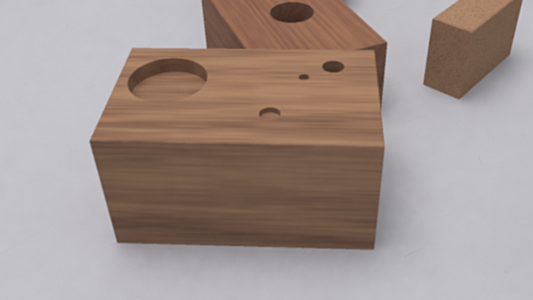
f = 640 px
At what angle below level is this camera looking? ~40°
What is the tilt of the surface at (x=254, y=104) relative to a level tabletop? ~0°
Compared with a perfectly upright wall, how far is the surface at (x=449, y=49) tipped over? ~0°
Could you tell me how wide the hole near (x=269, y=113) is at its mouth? ~1 centimeter
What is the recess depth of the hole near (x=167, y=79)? ~1 centimeter
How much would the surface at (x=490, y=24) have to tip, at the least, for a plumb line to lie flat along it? ~1°
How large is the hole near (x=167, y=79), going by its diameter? ~4 centimeters
